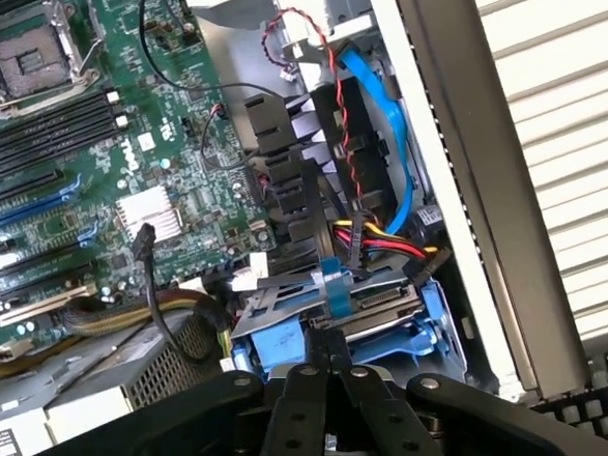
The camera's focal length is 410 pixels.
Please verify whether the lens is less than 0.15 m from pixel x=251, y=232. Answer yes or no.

No.

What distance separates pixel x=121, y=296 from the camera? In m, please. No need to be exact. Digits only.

0.35

